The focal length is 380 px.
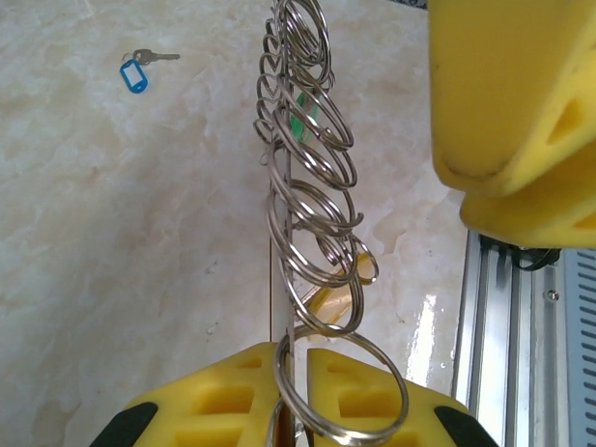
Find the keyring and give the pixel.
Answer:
[291,382]

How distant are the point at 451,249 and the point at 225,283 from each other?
0.21m

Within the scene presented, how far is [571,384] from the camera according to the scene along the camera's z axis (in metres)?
0.31

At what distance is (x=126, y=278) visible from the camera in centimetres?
31.6

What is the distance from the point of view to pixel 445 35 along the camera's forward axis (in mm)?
63

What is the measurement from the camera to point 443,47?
6.3 cm

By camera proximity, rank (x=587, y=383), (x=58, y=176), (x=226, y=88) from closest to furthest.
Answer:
(x=587, y=383)
(x=58, y=176)
(x=226, y=88)

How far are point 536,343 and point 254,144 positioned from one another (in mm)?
315

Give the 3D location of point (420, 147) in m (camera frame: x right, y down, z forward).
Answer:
(0.131, -0.081, 0.407)

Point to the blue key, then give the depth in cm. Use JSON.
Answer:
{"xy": [133, 74], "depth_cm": 41.7}

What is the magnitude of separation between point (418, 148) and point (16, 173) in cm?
40.1

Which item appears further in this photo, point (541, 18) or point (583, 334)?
point (583, 334)

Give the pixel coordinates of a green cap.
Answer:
(298, 125)

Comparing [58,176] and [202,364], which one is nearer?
[202,364]

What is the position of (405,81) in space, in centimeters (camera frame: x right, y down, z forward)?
(12.7, -16.8, 45.2)

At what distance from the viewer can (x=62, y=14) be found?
0.46 metres

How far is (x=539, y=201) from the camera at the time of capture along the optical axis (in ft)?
0.22

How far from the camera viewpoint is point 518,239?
0.07 meters

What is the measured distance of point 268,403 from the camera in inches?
2.52
